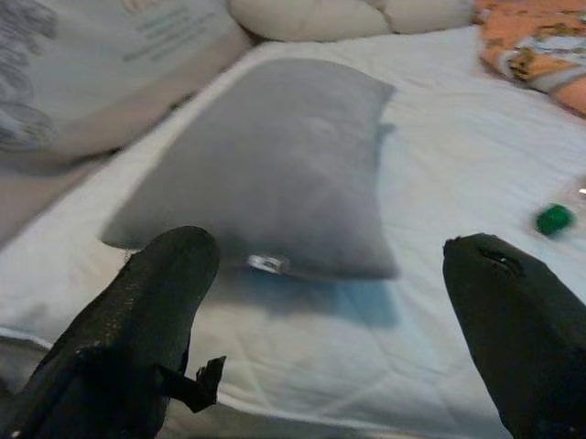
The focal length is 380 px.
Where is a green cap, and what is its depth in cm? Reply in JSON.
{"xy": [556, 219], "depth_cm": 38.1}
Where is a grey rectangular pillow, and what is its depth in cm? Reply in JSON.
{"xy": [271, 171], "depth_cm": 33.2}
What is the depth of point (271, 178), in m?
0.328
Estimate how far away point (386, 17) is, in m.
1.120
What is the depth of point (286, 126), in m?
0.374
